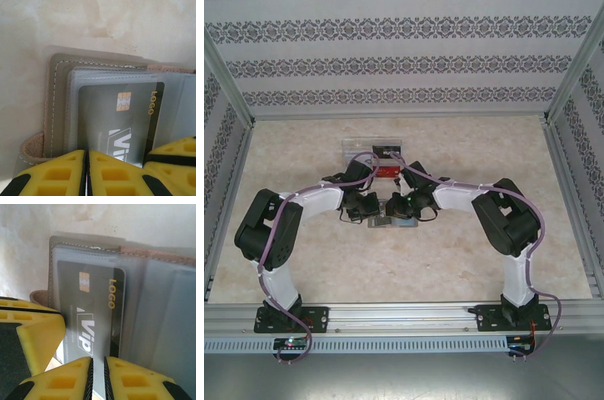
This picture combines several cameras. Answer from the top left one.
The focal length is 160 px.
Is the fingertip distance to the dark grey credit card located at (120,118) shorter than 10mm? Reply YES or NO.
NO
